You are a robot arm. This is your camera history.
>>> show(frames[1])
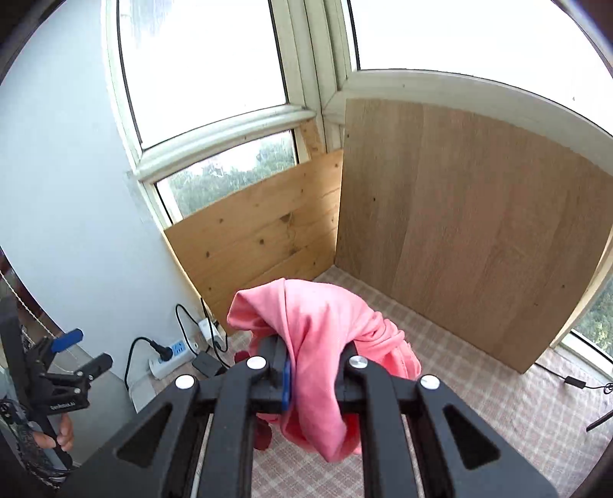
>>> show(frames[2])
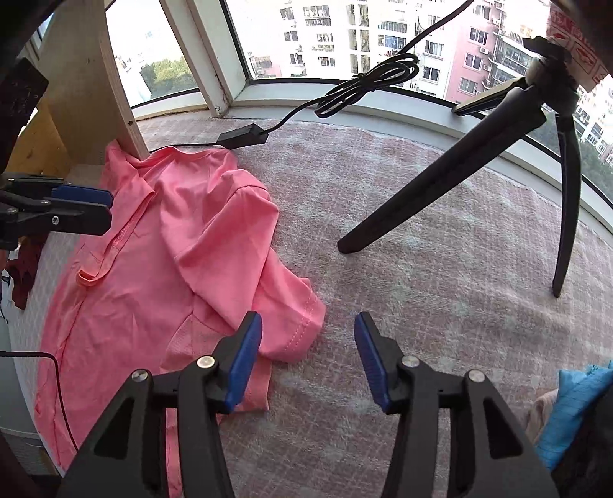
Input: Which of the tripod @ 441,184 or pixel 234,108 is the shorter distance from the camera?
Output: tripod @ 441,184
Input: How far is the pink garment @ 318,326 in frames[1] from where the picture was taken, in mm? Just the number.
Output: 89
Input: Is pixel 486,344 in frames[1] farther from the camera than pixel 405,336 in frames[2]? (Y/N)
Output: Y.
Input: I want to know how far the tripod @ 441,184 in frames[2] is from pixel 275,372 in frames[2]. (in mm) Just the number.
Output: 165
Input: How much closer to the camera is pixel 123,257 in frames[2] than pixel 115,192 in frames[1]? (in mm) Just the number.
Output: 62
